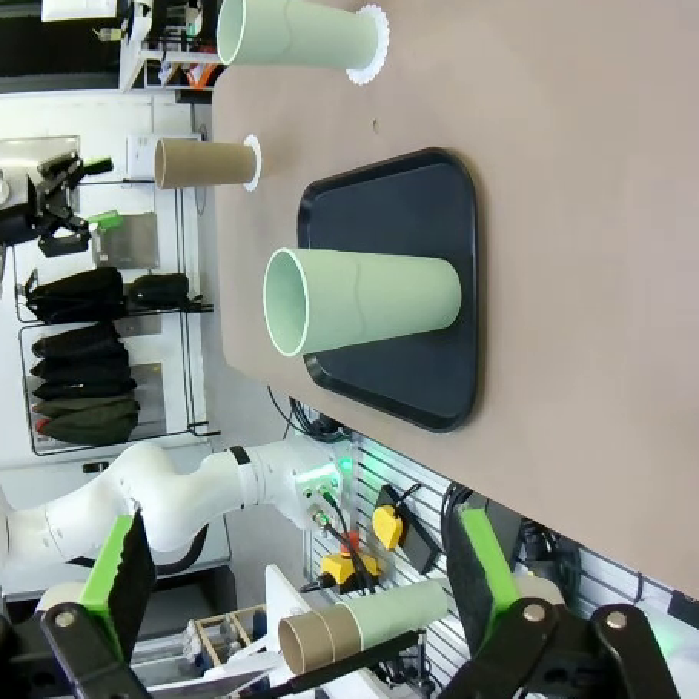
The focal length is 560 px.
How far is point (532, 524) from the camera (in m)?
0.582
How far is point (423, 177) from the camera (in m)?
0.500
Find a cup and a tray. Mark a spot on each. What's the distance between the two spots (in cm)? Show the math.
Cup: at (329, 298), depth ≈ 41.0 cm
Tray: at (410, 205), depth ≈ 52.3 cm
Difference across the image ≈ 14.1 cm
Depth difference = 52.3 - 41.0 = 11.3 cm
Distance = √(difference across the image² + depth difference²) = √(14.1² + 11.3²) = 18.1 cm
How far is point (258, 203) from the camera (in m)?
0.883
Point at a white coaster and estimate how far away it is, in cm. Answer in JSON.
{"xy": [366, 74], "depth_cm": 55.7}
